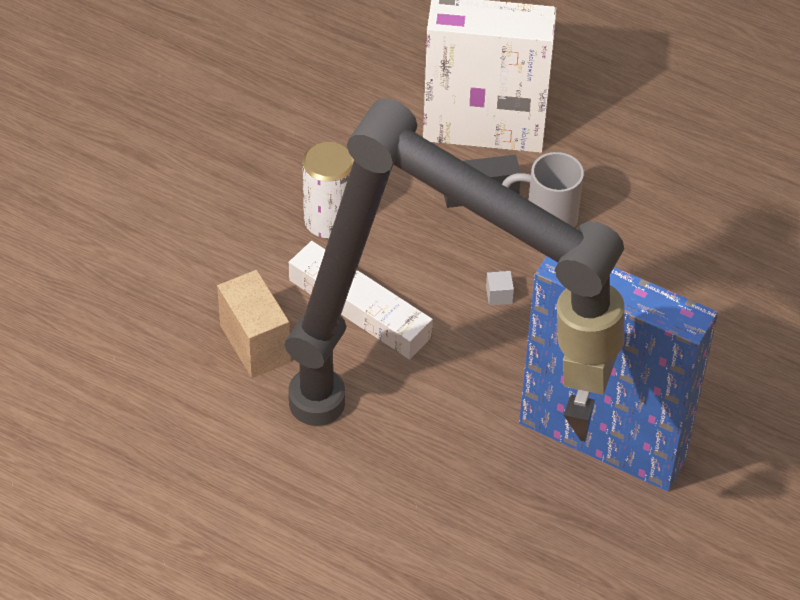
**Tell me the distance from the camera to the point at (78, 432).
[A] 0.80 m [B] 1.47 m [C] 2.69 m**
[C] 2.69 m

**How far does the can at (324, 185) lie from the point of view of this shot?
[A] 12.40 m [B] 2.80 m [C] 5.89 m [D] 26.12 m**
[B] 2.80 m

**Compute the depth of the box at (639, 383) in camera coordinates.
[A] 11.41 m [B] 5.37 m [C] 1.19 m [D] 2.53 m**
[D] 2.53 m

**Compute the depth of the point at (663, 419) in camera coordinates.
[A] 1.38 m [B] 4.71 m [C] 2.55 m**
[C] 2.55 m

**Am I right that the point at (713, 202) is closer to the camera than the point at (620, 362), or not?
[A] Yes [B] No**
[B] No

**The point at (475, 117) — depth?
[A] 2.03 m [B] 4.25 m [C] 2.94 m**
[C] 2.94 m

